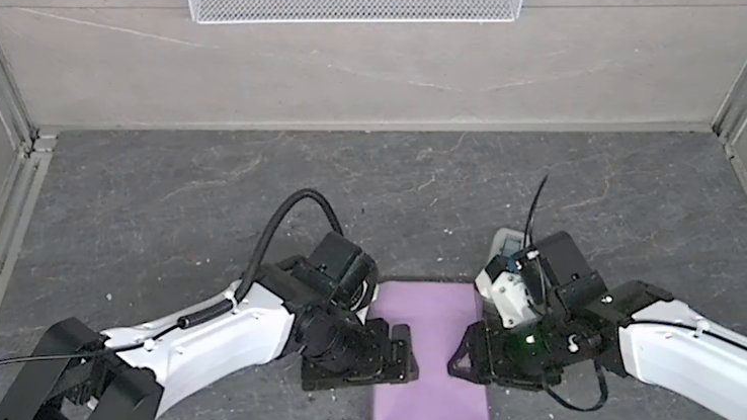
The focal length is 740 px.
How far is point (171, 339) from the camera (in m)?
0.54
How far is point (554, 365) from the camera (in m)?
0.76
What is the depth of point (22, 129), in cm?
123.4
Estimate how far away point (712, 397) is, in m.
0.56
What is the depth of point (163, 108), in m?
1.24
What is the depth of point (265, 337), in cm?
61.9
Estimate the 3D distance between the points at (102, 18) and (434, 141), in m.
0.55
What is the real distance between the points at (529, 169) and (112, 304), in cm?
66.7
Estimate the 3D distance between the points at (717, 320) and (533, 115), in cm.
43.1
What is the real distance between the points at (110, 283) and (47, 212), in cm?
18.1
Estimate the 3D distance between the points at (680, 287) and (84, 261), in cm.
85.4
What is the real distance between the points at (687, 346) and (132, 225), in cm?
79.5
